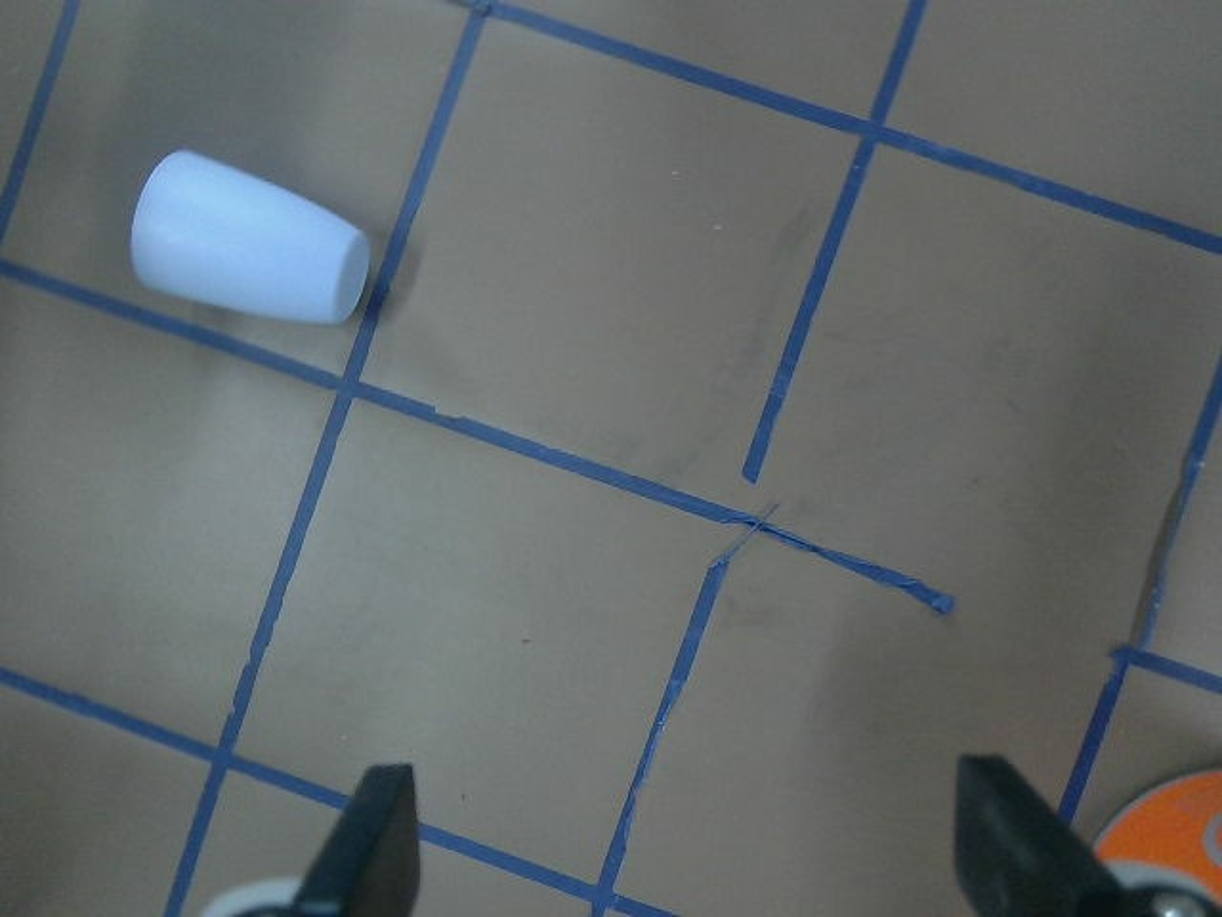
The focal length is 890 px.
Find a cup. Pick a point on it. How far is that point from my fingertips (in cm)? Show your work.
Where the fingertips would meet: pixel (680, 781), depth ≈ 16.0 cm
Cup: pixel (222, 237), depth ≈ 46.3 cm
Forward = object depth − fingertip depth = 46.3 − 16.0 = 30.3 cm
Right of the fingertips ≈ -21.7 cm
Down from the fingertips ≈ -17.5 cm
Straight-line distance = √(forward² + right² + down²) = √(30.3² + (-21.7)² + (-17.5)²) = 41.2 cm
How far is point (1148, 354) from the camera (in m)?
0.507
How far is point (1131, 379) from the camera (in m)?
0.508
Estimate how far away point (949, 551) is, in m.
0.513
